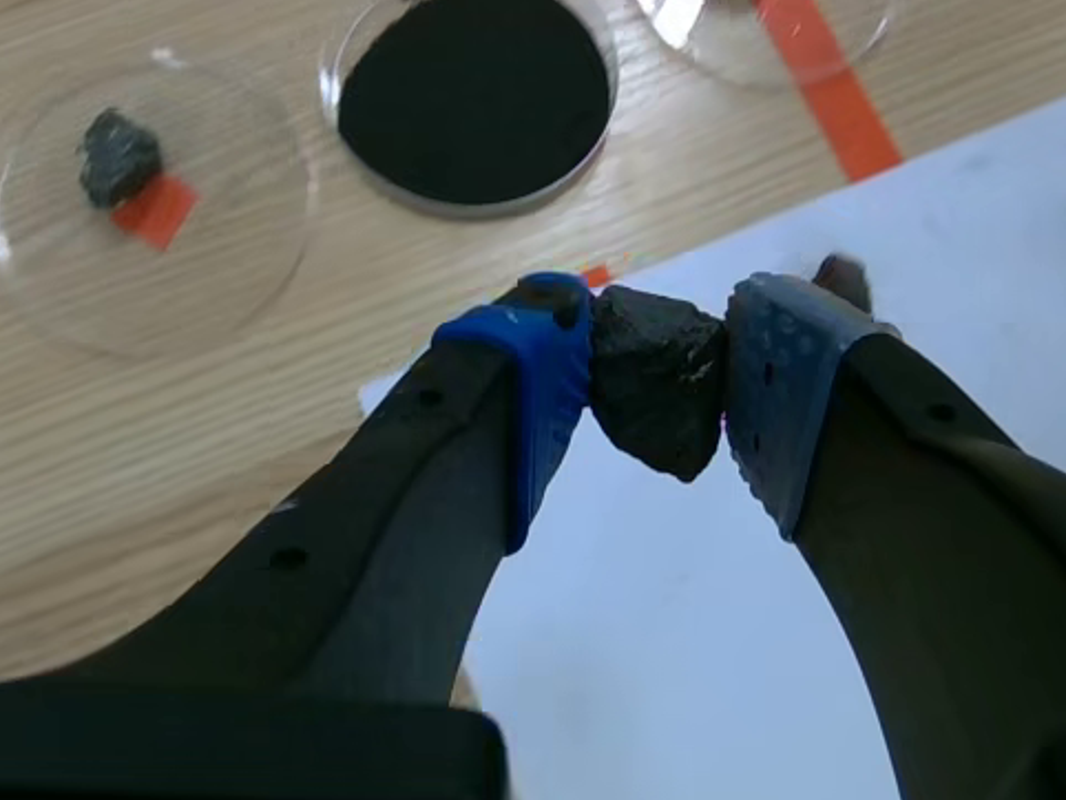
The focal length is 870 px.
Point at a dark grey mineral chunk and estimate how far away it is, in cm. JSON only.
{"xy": [657, 352], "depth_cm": 14.1}
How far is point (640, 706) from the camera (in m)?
0.229
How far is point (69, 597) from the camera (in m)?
0.226
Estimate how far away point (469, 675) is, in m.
0.228
